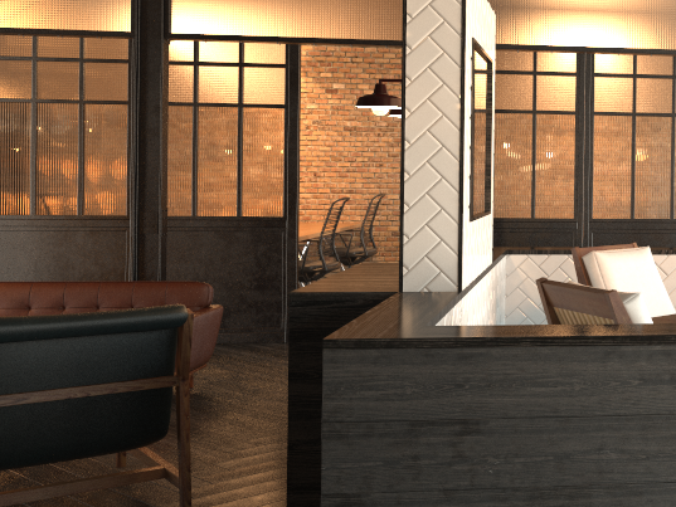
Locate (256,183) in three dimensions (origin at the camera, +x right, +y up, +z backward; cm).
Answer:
(-56, 53, -861)

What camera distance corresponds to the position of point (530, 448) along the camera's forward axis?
305 cm

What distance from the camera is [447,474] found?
3109 mm

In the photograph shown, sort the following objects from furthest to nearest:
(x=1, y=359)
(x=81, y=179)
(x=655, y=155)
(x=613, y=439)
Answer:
(x=81, y=179) > (x=655, y=155) > (x=1, y=359) > (x=613, y=439)

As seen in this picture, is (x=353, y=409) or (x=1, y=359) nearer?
(x=353, y=409)

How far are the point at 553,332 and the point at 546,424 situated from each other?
261 mm

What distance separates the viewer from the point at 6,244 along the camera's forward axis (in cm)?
901

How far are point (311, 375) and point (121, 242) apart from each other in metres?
4.70

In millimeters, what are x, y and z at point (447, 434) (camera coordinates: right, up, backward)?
(297, -513, -3100)

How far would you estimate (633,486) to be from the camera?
300 cm

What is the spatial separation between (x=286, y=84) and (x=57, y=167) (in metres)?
1.68

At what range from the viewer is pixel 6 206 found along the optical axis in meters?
8.99

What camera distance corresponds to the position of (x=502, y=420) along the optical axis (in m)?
3.06

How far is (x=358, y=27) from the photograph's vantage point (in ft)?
24.0

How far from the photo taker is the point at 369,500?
3.16 metres

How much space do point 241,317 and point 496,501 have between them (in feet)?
18.8

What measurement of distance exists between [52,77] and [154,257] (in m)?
1.95

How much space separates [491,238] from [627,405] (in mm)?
2534

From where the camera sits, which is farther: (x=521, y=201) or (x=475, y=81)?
(x=521, y=201)

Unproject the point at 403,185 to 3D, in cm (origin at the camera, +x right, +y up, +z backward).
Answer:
(24, 26, -426)

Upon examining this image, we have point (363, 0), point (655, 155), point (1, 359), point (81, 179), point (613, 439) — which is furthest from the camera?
point (81, 179)

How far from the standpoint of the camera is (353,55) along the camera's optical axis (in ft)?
39.9

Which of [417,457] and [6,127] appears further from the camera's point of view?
[6,127]
